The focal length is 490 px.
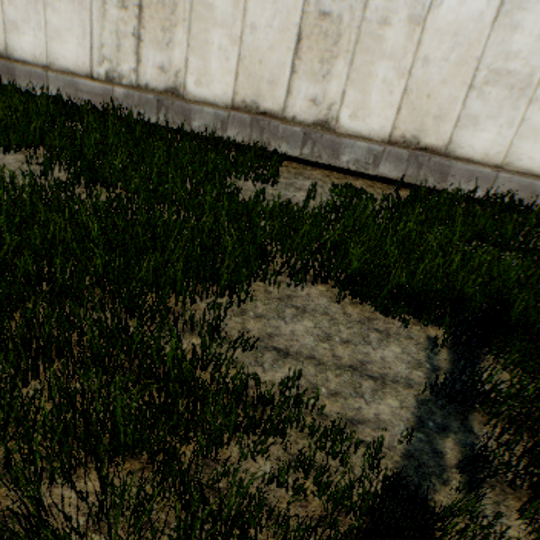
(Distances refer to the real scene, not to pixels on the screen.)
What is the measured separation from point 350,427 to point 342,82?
30.1 feet

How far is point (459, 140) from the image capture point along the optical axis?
453 inches

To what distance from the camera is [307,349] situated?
16.9 feet

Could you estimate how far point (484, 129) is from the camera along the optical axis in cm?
1133

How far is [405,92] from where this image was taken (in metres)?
11.4

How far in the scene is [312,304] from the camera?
20.0 feet

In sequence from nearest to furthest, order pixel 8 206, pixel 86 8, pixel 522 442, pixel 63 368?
pixel 63 368 < pixel 522 442 < pixel 8 206 < pixel 86 8

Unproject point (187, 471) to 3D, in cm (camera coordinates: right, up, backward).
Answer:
(-56, -138, -315)

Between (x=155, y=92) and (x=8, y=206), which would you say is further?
(x=155, y=92)

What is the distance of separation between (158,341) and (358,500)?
2.06 m

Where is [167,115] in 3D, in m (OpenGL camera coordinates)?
(-2.56, 3.66, -12.70)

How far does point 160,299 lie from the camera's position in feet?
17.7

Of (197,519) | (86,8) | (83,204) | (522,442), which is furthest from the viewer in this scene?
(86,8)

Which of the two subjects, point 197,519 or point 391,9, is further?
point 391,9

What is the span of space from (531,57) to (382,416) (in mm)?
9134

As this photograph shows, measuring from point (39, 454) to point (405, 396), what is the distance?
132 inches

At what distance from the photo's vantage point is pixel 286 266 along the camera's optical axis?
6973 millimetres

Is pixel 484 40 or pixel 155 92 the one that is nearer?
pixel 484 40

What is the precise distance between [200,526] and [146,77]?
11.8 metres

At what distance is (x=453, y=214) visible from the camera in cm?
987

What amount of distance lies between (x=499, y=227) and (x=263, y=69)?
611 cm

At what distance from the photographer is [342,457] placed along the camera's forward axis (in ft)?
12.1

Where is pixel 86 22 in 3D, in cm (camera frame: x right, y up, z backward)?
(-437, 569, -1239)
